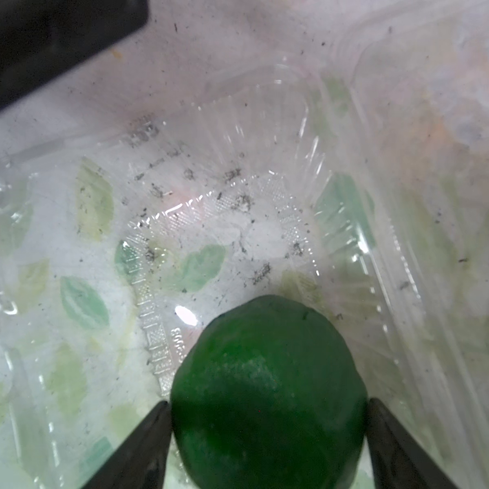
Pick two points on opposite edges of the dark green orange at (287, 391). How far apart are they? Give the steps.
Real span ≈ 6.6 cm
Edge pixels: (170, 391), (366, 391)
Span in pixels = 366 − 170 = 196 px
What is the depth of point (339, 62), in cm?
14.6
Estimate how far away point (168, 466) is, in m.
0.137
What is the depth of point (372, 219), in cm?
13.9
